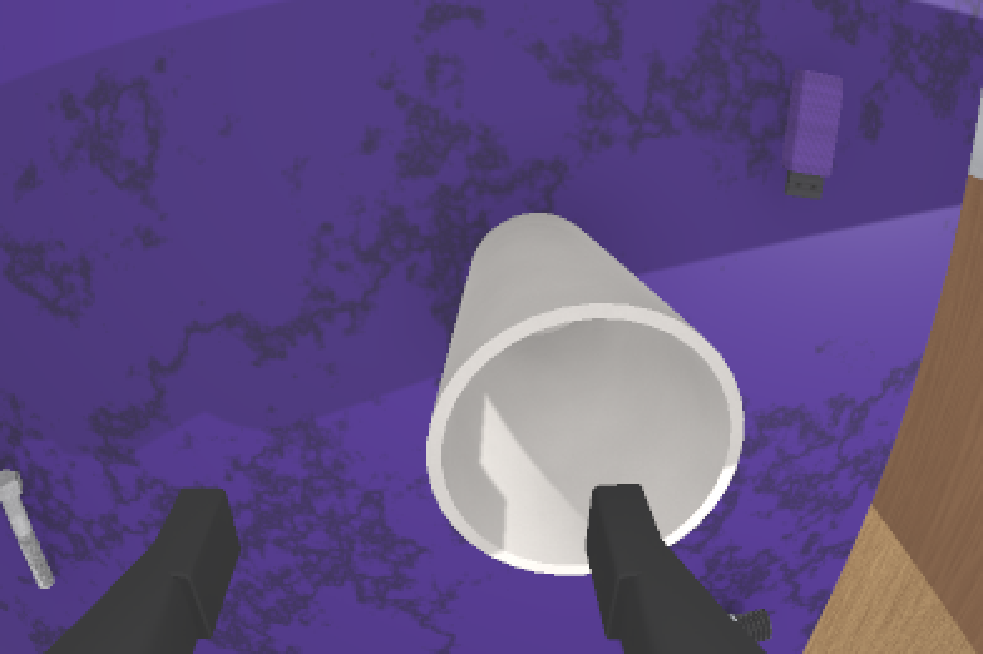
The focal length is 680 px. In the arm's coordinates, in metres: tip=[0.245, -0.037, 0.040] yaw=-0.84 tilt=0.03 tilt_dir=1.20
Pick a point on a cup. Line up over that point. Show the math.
Cup: pixel (572, 399)
Spot straight below the gripper: (431, 302)
Error right in the image: about 0.044 m
Error up in the image: about -0.014 m
Image right, in the arm's axes = (cos(yaw), sin(yaw)) = (cos(-0.84), sin(-0.84)) = (0.667, -0.745)
Image up, in the arm's axes = (-sin(yaw), cos(yaw)) = (0.745, 0.667)
Move = error right * image right + error up * image up = 0.044 * (0.667, -0.745) + (-0.014) * (0.745, 0.667) = (0.019, -0.042) m
New position = tip + move = (0.245, -0.037) + (0.019, -0.042) = (0.264, -0.079) m
Distance to move = sqrt(0.019^2 + (-0.042)^2) = 0.046 m
Lined up to begin with (within 0.02 m)? 0.046 >= 0.02, so no
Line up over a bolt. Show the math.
Bolt: pixel (11, 494)
Spot straight below the gripper: (431, 302)
Error right in the image: about -0.199 m
Error up in the image: about -0.085 m
Image right, in the arm's axes = (cos(yaw), sin(yaw)) = (cos(-0.84), sin(-0.84)) = (0.667, -0.745)
Image up, in the arm's axes = (-sin(yaw), cos(yaw)) = (0.745, 0.667)
Move = error right * image right + error up * image up = -0.199 * (0.667, -0.745) + (-0.085) * (0.745, 0.667) = (-0.196, 0.092) m
New position = tip + move = (0.245, -0.037) + (-0.196, 0.092) = (0.049, 0.055) m
Distance to move = sqrt((-0.196)^2 + 0.092^2) = 0.217 m
Lined up to begin with (within 0.02 m)? 0.217 >= 0.02, so no
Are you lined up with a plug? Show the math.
Plug: pixel (811, 131)
Spot straight below the gripper: (431, 302)
Error right in the image: about 0.129 m
Error up in the image: about 0.068 m
Image right, in the arm's axes = (cos(yaw), sin(yaw)) = (cos(-0.84), sin(-0.84)) = (0.667, -0.745)
Image up, in the arm's axes = (-sin(yaw), cos(yaw)) = (0.745, 0.667)
Move = error right * image right + error up * image up = 0.129 * (0.667, -0.745) + 0.068 * (0.745, 0.667) = (0.137, -0.051) m
New position = tip + move = (0.245, -0.037) + (0.137, -0.051) = (0.382, -0.088) m
Distance to move = sqrt(0.137^2 + (-0.051)^2) = 0.146 m
Lined up (within 0.02 m)? 0.146 >= 0.02, so no
